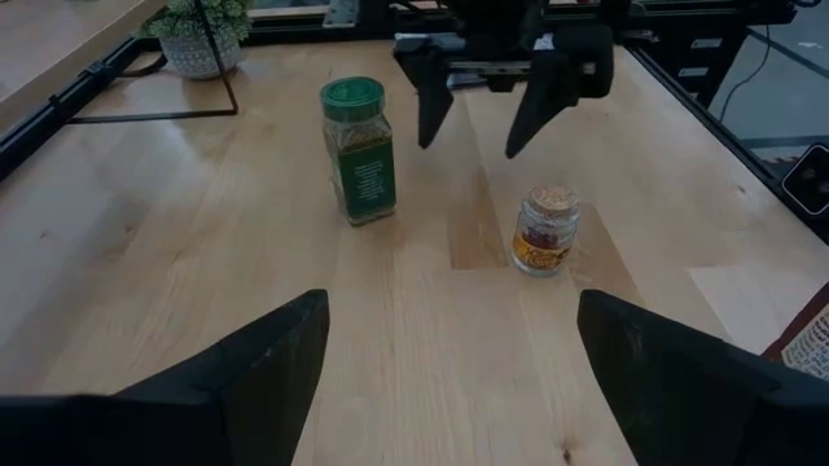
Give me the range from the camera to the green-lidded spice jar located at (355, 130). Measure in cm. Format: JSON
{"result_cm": 27.9}
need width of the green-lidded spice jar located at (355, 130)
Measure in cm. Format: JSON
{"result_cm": 4.4}
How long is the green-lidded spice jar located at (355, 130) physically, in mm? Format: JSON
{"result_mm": 107}
